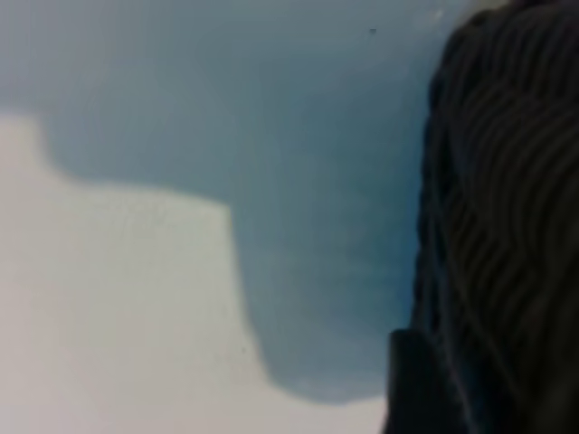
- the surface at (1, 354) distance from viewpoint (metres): 0.159
